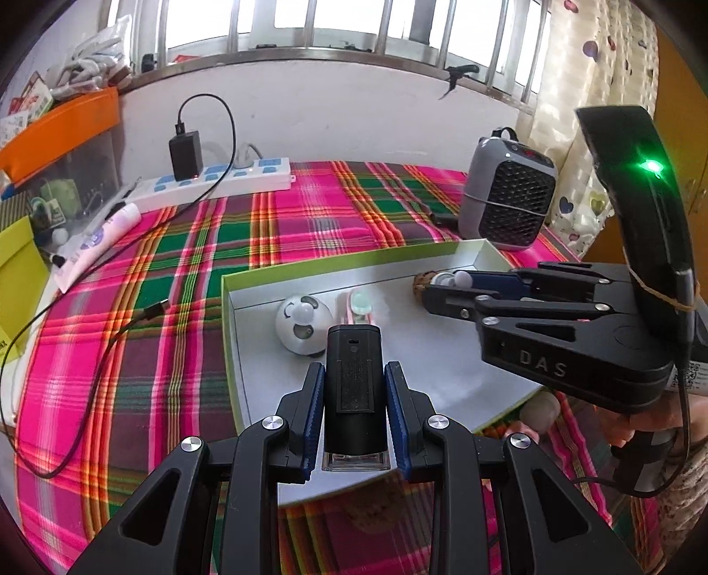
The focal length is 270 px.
In this image, the depth of the plaid-covered tabletop at pixel (310,212) is roughly 307 millimeters.
The depth at the surface at (253,312) is 194 millimeters.
The depth of the surface at (395,167) minus the depth of the surface at (404,274) comes out to 220 millimeters.
The camera is separated from the surface at (284,255) by 245 millimeters.
